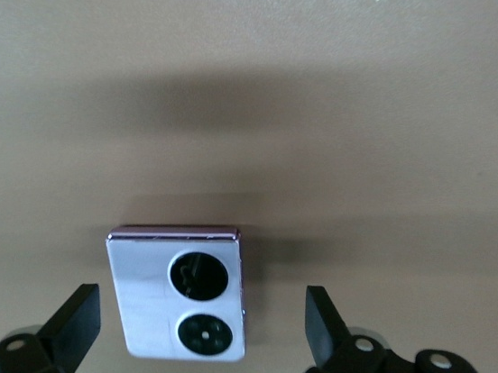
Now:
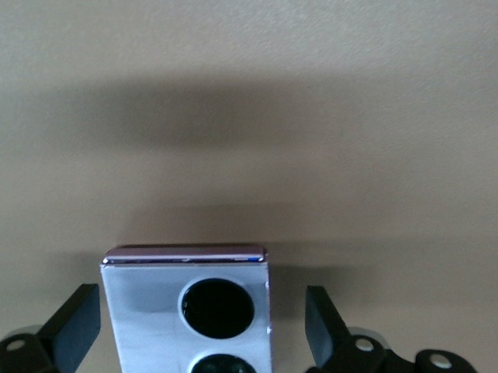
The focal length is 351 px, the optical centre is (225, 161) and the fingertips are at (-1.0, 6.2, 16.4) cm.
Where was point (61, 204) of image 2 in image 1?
[74, 186]
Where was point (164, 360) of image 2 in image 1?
[157, 318]
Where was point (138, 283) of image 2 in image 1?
[136, 254]
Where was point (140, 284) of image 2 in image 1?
[137, 255]
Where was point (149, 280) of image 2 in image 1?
[144, 252]
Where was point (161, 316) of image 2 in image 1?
[154, 282]
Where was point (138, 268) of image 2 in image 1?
[136, 243]
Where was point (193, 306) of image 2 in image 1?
[179, 274]
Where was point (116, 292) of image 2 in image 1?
[118, 261]
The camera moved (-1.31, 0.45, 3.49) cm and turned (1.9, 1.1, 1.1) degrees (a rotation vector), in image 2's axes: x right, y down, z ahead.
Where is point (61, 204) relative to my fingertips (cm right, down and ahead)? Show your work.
Same point in image 1: (74, 186)
Lens distortion: small
Without the rotation = (74, 186) rotated by (-1.9, -1.1, -1.1) degrees = (66, 201)
Parallax in x = 66 - 61 = 5 px, too small to triangulate
Depth ≈ 16.1 cm
Right of the camera = (x - centre x) × depth / focal length = (61 - 225) × 16.1 / 351 = -7.5 cm
Down from the camera = (y - centre y) × depth / focal length = (204 - 161) × 16.1 / 351 = 2.0 cm
From the fingertips = (right, down, depth) - fingertips = (-7.5, 2.0, 16.1) - (-1.0, 6.2, 16.4) = (-6.5, -4.2, -0.3) cm
Would closing now pinch that exact spot? no
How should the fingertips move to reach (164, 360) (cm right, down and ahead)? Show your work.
Same point in image 1: (157, 318)
Lens distortion: small
Without the rotation = (157, 318) rotated by (-1.9, -1.1, -1.1) degrees = (152, 334)
Parallax in y = 334 - 360 = -26 px
Pixels from centre = 334 - 161 = 173 px
Depth = (focal length × move down - pixels from centre × move ahead) / parallax = (351 × 0.45 - 173 × 3.49) / (-26) = (157.95 - 603.77) / (-26) = -445.82 / (-26) = 17.1 cm
Right of the camera = (x - centre x) × depth / focal length = (164 - 225) × 17.1 / 351 = -3.0 cm
Down from the camera = (y - centre y) × depth / focal length = (360 - 161) × 17.1 / 351 = 9.7 cm
From the fingertips = (right, down, depth) - fingertips = (-3.0, 9.7, 17.1) - (-1.0, 6.2, 16.4) = (-2.0, 3.5, 0.7) cm
Would closing now pinch that exact spot? no
